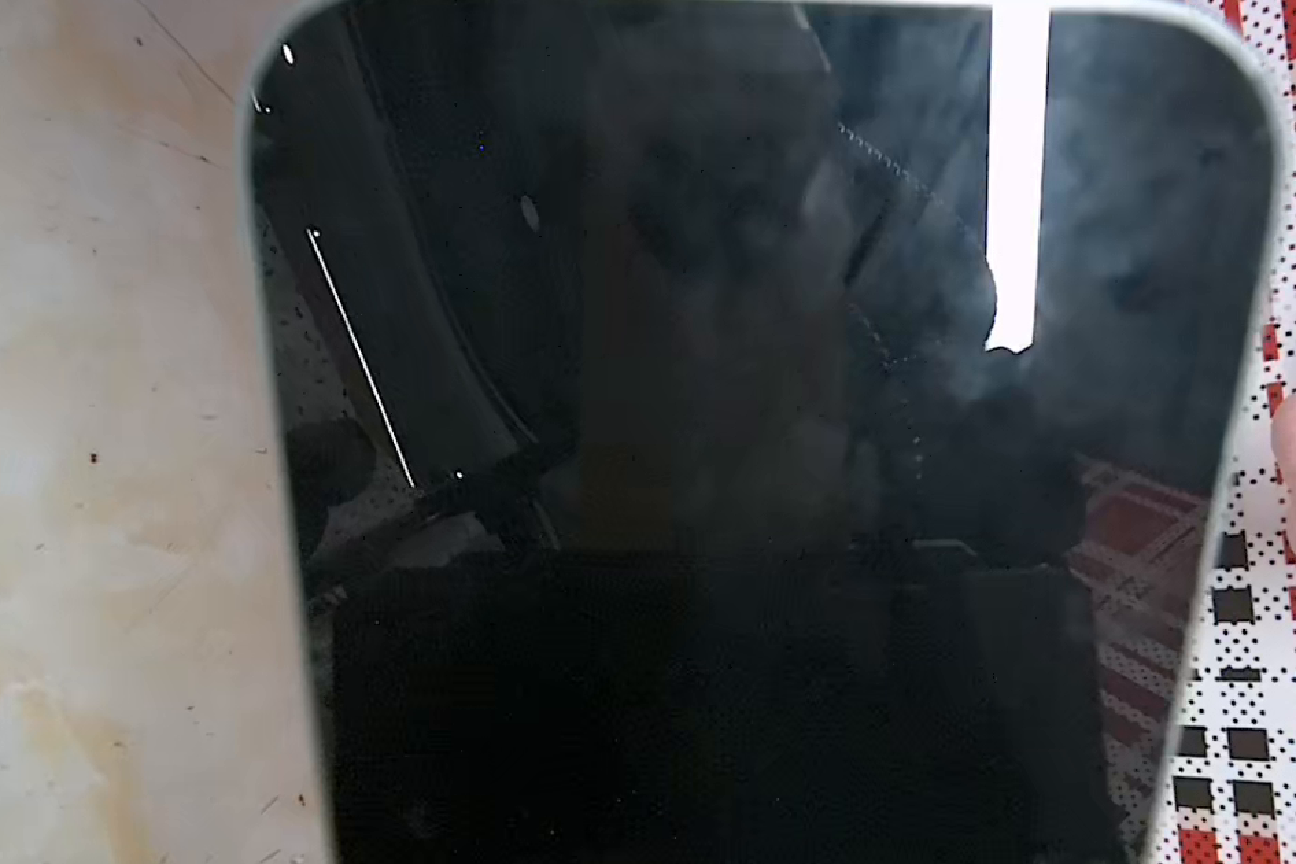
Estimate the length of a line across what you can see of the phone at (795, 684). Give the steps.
Physical size ≈ 7.2 cm
Opposite edges: (312, 673), (1173, 694)
Apparent size = sqrt((1173 - 312)^2 + (694 - 673)^2) = 861 px
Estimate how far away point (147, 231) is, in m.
0.241
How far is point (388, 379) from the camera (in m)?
0.070
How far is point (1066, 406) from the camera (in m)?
0.072
